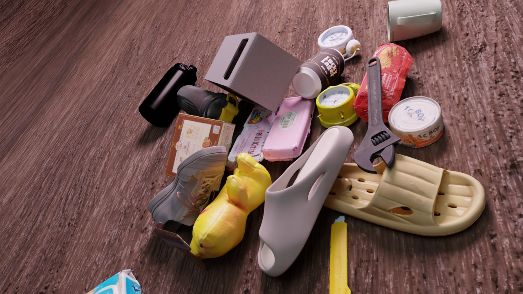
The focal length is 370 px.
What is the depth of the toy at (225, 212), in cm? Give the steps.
Opposite edges: (261, 164), (200, 258)
Actual span across the view ≈ 19.8 cm
Apparent span = √((261 − 200)² + (258 − 164)²) = 112 px
Distance = focal length × actual span ÷ apparent span = 370 × 19.8 ÷ 112 = 65.4 cm
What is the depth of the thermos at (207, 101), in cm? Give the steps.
Opposite edges: (176, 97), (238, 110)
Actual span across the view ≈ 15.6 cm
Apparent span = √((238 − 176)² + (110 − 97)²) = 63 px
Distance = focal length × actual span ÷ apparent span = 370 × 15.6 ÷ 63 = 91.6 cm
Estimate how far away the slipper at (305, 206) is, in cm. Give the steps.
Opposite edges: (337, 125), (267, 274)
Actual span across the view ≈ 26.1 cm
Apparent span = √((337 − 267)² + (274 − 125)²) = 165 px
Distance = focal length × actual span ÷ apparent span = 370 × 26.1 ÷ 165 = 58.5 cm
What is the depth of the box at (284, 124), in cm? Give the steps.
Opposite edges: (299, 96), (278, 161)
Actual span across the view ≈ 14.1 cm
Apparent span = √((299 − 278)² + (161 − 96)²) = 68 px
Distance = focal length × actual span ÷ apparent span = 370 × 14.1 ÷ 68 = 76.7 cm
